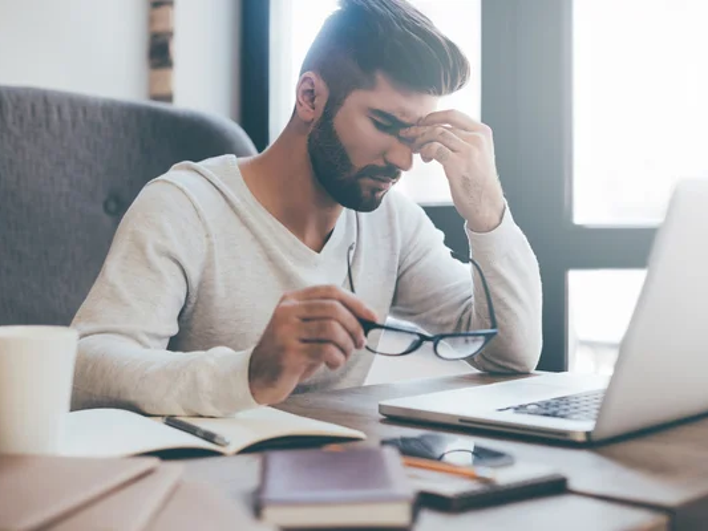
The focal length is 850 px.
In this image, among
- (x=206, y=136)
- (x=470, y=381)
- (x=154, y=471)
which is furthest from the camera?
(x=206, y=136)

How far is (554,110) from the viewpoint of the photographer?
71.1 inches

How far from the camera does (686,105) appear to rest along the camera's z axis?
173 centimetres

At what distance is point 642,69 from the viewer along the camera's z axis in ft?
5.82

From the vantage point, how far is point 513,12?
6.05 feet

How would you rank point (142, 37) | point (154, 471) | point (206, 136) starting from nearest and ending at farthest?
point (154, 471)
point (206, 136)
point (142, 37)

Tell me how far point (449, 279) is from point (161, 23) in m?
1.09

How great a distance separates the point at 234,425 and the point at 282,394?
0.07 metres

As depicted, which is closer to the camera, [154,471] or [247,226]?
[154,471]

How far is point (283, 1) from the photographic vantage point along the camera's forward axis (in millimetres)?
2340

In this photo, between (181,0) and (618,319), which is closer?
(618,319)

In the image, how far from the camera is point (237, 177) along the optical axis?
1438mm

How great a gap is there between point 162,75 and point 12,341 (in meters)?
1.67

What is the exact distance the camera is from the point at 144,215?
1247 millimetres

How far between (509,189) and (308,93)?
569mm

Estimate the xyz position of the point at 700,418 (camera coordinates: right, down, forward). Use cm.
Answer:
(40, 18, 97)

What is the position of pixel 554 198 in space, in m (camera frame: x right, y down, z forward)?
(0.43, -0.14, 1.80)

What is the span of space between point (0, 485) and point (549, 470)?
1.29ft

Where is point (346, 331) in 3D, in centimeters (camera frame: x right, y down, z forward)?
(-1, 6, 82)

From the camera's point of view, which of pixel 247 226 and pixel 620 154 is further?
pixel 620 154

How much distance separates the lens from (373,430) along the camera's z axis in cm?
88

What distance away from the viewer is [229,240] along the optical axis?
1349 mm

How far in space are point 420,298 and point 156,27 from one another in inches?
42.4
